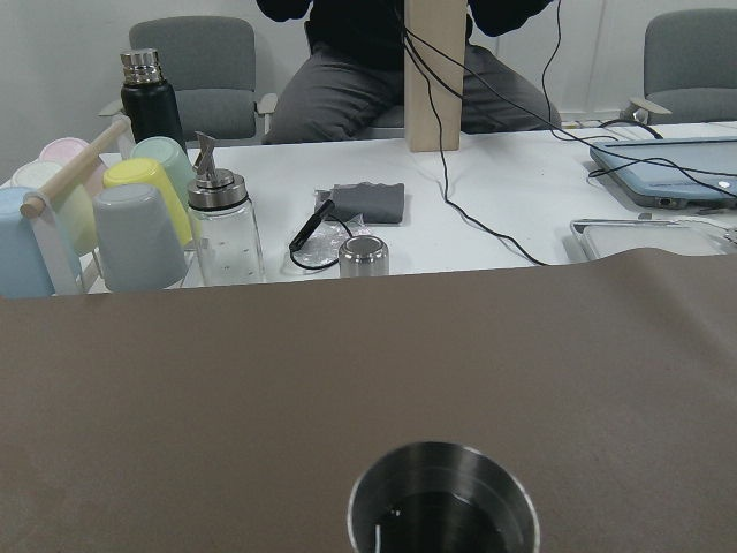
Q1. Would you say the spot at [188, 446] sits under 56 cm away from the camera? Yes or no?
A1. yes

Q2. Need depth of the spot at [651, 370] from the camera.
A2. 34.2 cm from the camera.

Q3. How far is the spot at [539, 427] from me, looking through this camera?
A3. 30.5 cm.

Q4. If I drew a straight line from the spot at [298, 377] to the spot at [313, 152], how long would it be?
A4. I get 74.6 cm.

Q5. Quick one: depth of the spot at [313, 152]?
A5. It's 102.5 cm away.

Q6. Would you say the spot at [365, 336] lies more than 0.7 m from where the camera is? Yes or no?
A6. no

